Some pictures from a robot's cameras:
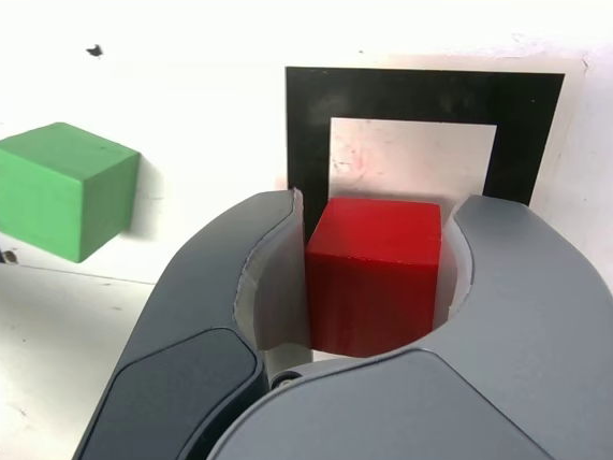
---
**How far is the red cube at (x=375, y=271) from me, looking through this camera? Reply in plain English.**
I'd say 12.3 centimeters.

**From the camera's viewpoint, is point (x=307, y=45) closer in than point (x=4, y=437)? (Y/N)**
Y

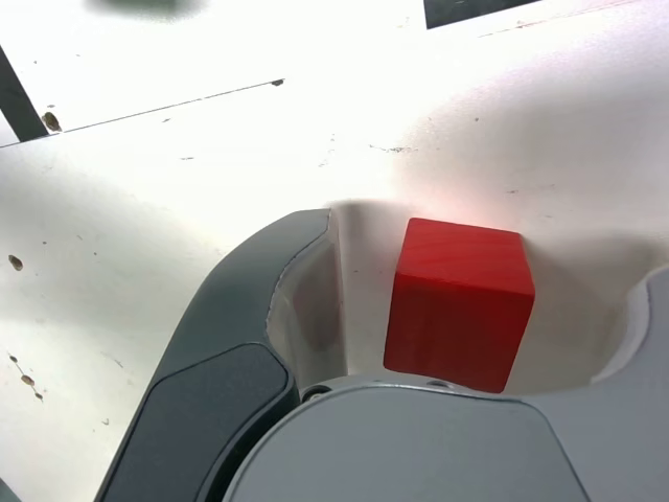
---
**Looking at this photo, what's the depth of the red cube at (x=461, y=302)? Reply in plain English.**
11.7 centimeters.

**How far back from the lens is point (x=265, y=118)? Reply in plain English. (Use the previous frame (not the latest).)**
Its depth is about 17.0 centimeters.

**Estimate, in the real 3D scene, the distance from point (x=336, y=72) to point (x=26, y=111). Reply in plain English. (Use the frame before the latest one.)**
Somewhere around 14.4 centimeters.

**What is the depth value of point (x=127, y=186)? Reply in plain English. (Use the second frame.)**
Somewhere near 18.6 centimeters.

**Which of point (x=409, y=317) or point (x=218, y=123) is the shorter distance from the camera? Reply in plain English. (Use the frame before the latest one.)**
Going with point (x=409, y=317).

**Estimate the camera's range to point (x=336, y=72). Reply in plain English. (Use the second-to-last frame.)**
Roughly 15.7 centimeters from the viewpoint.

